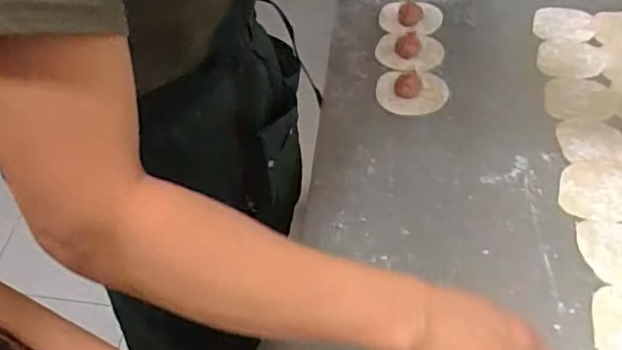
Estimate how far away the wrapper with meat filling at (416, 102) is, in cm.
74.8
